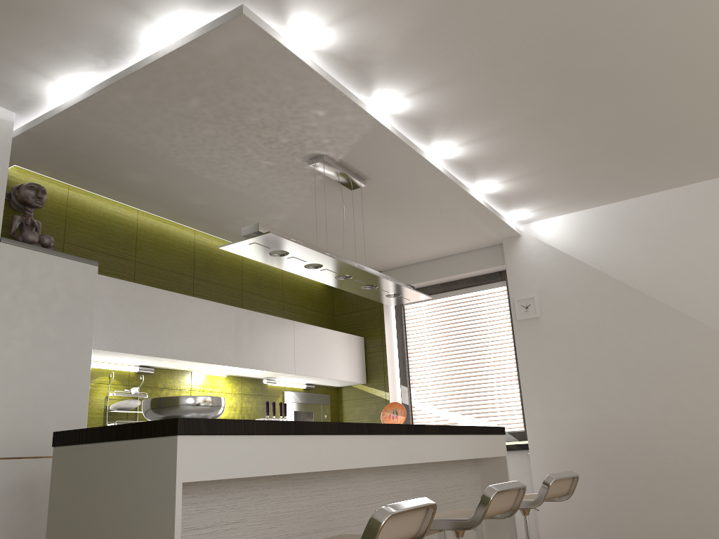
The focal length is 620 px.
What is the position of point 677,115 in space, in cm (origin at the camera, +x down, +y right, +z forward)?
(-88, 181, 355)

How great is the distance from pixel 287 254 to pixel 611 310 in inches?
106

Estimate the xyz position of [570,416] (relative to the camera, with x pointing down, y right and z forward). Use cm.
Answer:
(109, 157, 462)

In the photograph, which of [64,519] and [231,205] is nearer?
[64,519]

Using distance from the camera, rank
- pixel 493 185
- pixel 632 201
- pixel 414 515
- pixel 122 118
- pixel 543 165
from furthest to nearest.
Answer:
pixel 632 201 → pixel 493 185 → pixel 543 165 → pixel 122 118 → pixel 414 515

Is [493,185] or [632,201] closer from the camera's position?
[493,185]

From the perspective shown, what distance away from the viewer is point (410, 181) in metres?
4.01

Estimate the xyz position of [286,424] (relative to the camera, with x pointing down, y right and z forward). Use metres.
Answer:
(0.59, -0.28, 2.39)

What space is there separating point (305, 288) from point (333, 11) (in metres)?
3.49

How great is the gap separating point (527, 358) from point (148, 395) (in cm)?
282

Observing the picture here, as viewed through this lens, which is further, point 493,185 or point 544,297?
point 544,297

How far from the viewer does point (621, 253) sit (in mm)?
4680

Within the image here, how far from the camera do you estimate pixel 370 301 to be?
5.93m

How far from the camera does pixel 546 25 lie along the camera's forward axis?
2732 millimetres

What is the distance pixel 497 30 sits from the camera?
9.01 ft

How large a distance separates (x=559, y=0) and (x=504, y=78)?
56cm

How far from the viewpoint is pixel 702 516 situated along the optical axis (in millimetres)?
4050

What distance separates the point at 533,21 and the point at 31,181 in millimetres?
2919

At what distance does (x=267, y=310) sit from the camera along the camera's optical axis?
528cm

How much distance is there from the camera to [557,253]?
4946 mm

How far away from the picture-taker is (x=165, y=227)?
4492 mm

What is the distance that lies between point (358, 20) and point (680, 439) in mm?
3476

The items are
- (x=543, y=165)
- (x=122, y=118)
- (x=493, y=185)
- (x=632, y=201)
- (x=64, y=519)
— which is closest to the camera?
(x=64, y=519)
